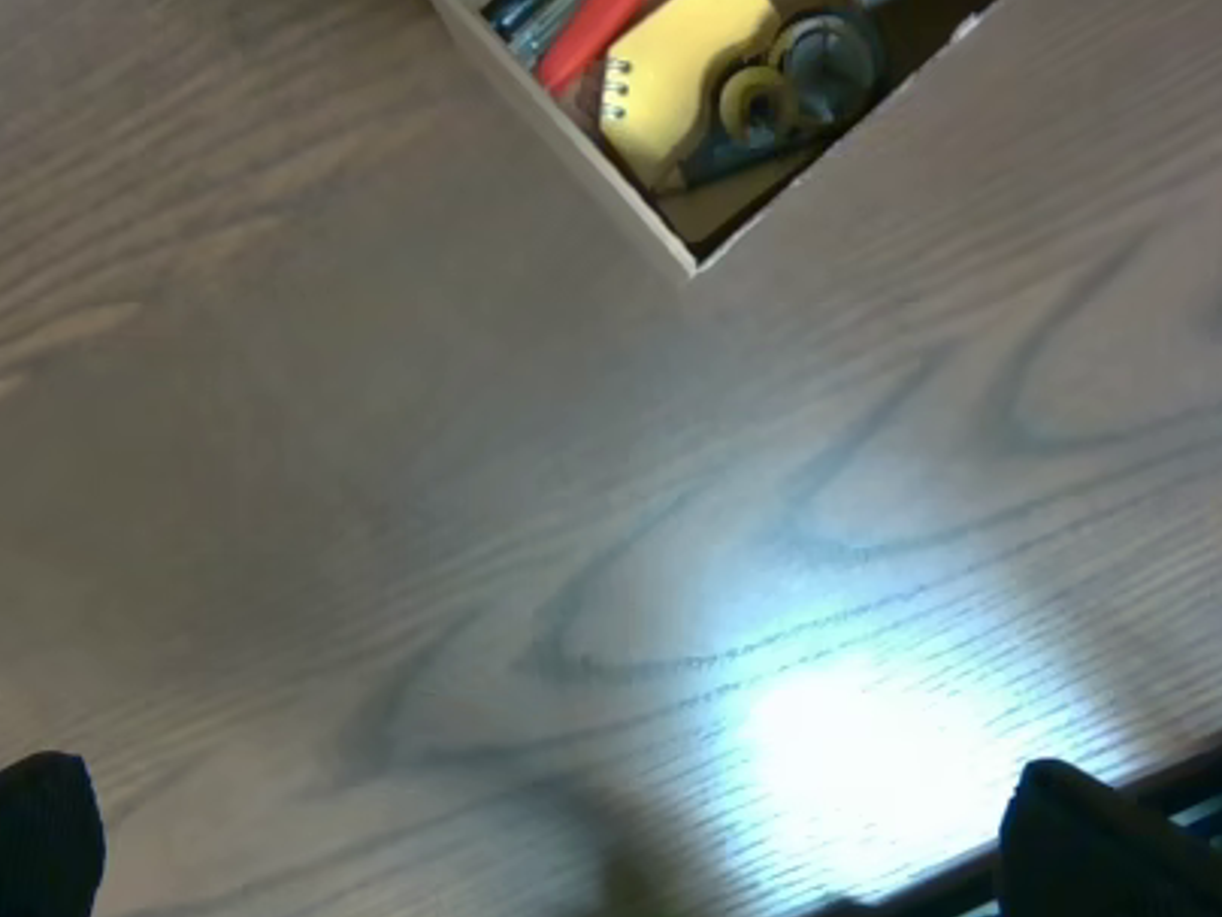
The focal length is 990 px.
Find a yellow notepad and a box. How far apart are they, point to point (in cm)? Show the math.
Yellow notepad: at (718, 22), depth ~ 37.2 cm
Box: at (685, 228), depth ~ 38.1 cm
Offset across the image ~ 7.7 cm
Depth offset = 38.1 - 37.2 = 0.9 cm
Distance = sqrt(offset across the image**2 + depth offset**2) = sqrt(7.7**2 + 0.9**2) = 7.8 cm
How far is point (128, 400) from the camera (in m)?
0.423
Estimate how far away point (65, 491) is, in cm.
43.0
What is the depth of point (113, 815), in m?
0.447
